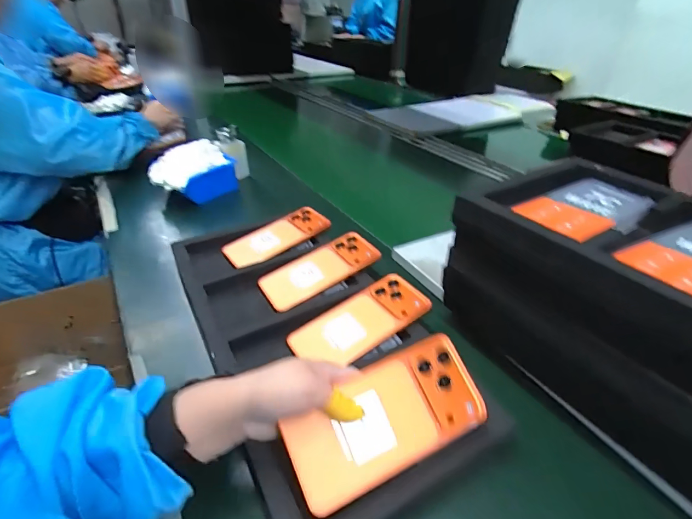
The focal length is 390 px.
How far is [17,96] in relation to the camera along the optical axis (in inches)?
28.63

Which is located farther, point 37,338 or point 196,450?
point 37,338

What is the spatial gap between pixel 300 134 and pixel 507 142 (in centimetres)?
78.6

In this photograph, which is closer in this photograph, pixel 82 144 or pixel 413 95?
pixel 82 144

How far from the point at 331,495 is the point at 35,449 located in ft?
0.644

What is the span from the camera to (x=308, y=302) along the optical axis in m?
0.503

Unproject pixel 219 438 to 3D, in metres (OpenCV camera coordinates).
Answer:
(-0.093, 0.133, 0.298)

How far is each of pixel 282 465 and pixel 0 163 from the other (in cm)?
82.2

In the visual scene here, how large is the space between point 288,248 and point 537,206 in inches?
13.78

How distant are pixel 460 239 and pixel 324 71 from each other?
202.3 centimetres

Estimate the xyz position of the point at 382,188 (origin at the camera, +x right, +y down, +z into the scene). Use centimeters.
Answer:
(14.1, -27.3, 148.3)

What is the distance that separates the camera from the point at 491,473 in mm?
342

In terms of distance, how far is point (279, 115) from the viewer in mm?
1591

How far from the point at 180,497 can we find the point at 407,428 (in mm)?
172

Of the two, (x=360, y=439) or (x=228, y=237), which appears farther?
(x=228, y=237)

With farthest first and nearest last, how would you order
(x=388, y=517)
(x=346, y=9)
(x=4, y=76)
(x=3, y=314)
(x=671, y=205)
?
(x=346, y=9) > (x=3, y=314) > (x=4, y=76) > (x=671, y=205) > (x=388, y=517)

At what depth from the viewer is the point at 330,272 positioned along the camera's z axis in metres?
0.535

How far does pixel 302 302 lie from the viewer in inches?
19.95

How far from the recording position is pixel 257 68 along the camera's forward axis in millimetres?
1983

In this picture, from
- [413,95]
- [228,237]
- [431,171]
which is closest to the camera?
[228,237]

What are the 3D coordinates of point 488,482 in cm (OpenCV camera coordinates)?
(12.4, 19.3, 33.7)

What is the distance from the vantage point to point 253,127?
1.713 meters

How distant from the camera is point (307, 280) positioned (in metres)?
0.536
